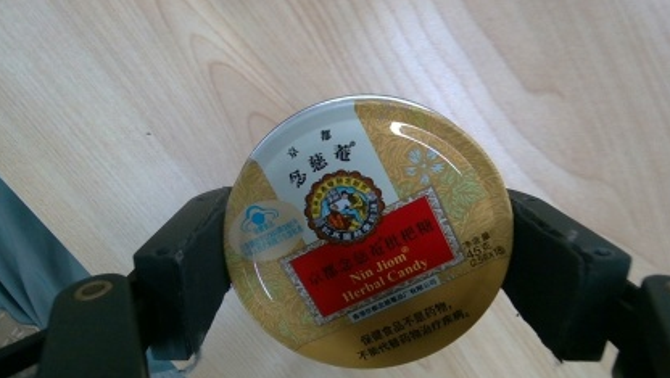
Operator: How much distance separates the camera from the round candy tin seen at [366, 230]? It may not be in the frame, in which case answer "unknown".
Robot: 7.8 centimeters
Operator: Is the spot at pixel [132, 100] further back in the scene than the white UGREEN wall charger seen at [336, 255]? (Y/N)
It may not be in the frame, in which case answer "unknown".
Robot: unknown
